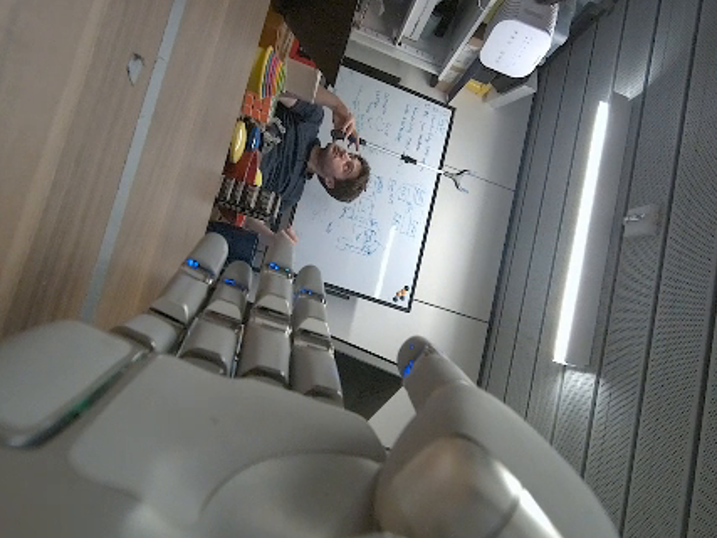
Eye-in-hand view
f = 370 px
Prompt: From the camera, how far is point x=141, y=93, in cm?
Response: about 23.9 centimetres

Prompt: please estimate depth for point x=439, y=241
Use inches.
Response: about 97.5 inches

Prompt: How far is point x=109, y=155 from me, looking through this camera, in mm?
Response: about 217 millimetres

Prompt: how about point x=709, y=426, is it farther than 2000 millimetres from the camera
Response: no

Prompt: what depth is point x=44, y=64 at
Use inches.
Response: about 6.0 inches

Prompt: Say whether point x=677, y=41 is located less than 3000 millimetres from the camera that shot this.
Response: yes

